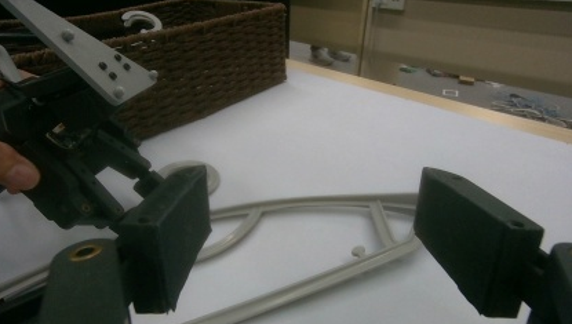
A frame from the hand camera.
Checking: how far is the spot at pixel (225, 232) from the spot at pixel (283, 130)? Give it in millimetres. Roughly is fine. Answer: Around 180 mm
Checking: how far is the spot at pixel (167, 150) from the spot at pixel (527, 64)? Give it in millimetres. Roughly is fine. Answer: Around 1701 mm
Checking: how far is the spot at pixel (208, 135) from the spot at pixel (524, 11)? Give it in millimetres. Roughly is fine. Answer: Around 1588 mm
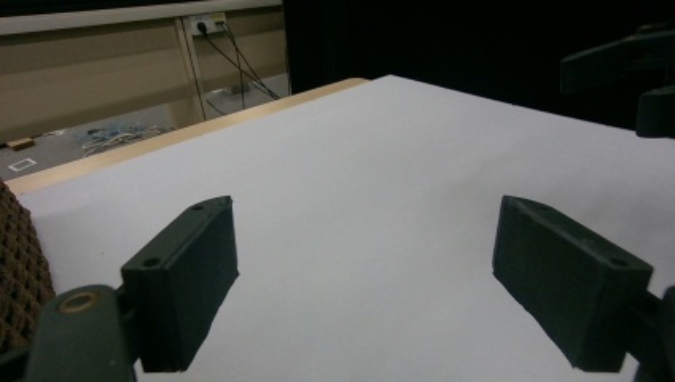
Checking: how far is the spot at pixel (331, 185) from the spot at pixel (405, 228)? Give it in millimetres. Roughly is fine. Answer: Around 99 mm
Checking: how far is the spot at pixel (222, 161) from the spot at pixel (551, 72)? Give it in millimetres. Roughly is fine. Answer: Around 932 mm
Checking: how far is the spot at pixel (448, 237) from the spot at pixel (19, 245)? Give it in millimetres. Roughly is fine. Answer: Around 321 mm
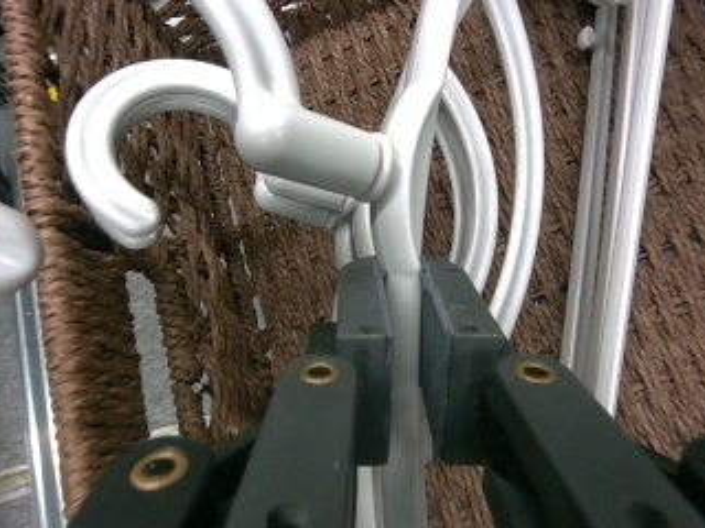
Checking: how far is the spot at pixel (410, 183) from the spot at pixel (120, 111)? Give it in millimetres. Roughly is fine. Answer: Around 71 mm
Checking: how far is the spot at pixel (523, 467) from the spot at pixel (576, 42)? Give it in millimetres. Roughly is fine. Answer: Around 219 mm
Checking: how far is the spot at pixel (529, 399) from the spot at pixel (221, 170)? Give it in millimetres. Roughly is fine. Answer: Around 204 mm
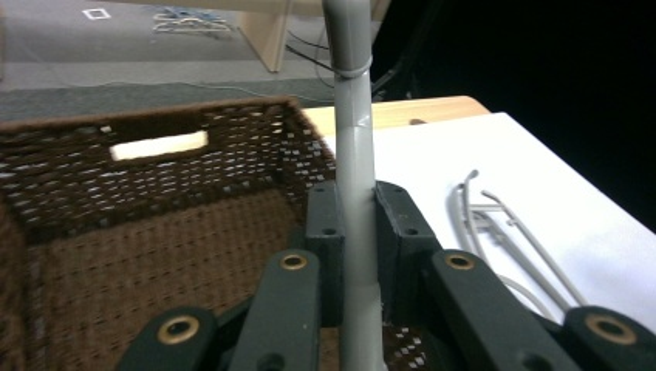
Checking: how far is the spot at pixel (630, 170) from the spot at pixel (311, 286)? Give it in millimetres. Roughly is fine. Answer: Around 1331 mm
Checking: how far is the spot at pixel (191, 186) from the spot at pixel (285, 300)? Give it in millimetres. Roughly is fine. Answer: Around 326 mm
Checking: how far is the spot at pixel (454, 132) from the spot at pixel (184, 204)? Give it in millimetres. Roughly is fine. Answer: Around 523 mm
